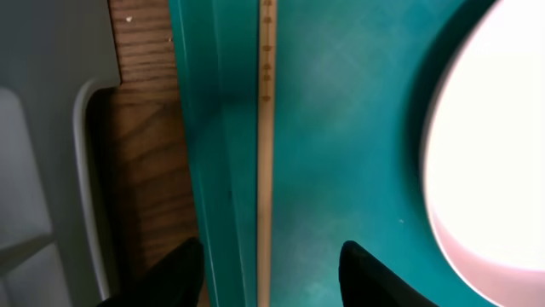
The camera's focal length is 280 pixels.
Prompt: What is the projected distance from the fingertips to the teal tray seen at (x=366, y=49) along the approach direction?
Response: Roughly 65 millimetres ahead of the tips.

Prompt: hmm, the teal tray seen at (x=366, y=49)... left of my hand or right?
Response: Right, that's it.

